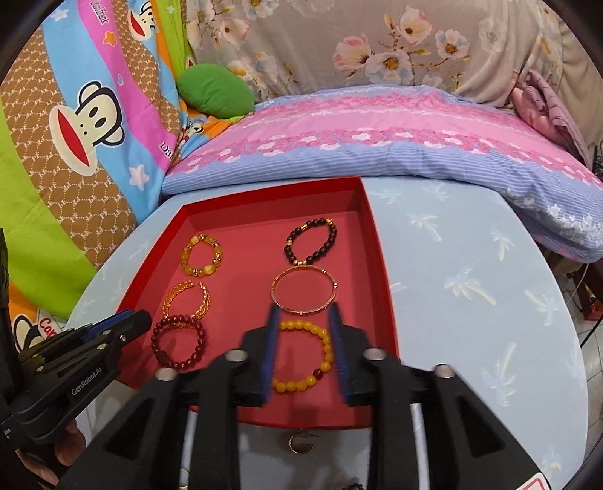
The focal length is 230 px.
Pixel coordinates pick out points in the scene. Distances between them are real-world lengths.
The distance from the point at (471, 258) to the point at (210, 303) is 27.4cm.
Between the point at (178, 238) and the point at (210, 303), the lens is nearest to the point at (210, 303).
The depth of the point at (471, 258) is 19.5cm.
